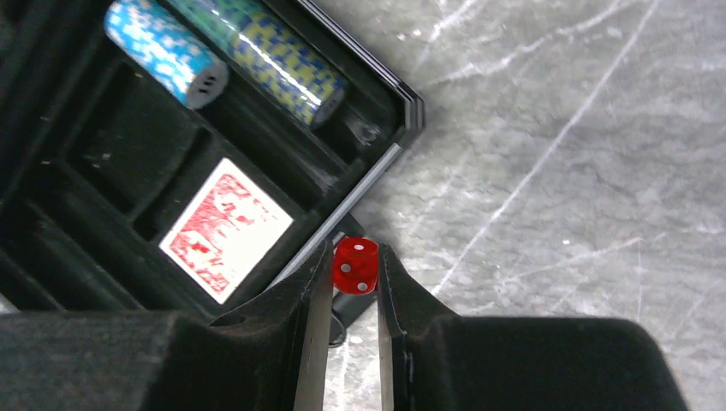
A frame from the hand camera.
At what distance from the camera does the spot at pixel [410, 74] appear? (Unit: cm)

25.3 cm

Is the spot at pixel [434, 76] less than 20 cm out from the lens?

no

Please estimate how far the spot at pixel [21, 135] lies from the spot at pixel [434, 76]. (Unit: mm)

293 mm

